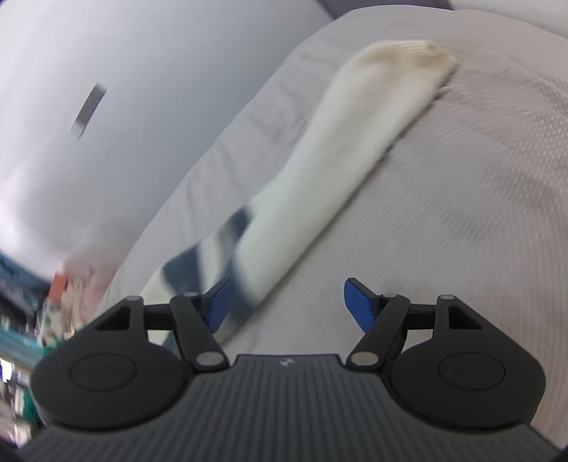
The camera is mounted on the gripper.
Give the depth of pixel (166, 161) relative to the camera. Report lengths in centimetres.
147.9 centimetres.
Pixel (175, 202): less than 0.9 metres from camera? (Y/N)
Y.
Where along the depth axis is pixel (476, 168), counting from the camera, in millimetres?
143 millimetres.
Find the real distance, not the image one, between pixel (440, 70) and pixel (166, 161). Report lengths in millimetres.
1588 millimetres.
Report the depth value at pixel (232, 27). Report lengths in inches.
46.3 inches.
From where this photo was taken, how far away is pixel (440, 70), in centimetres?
19.0 centimetres.
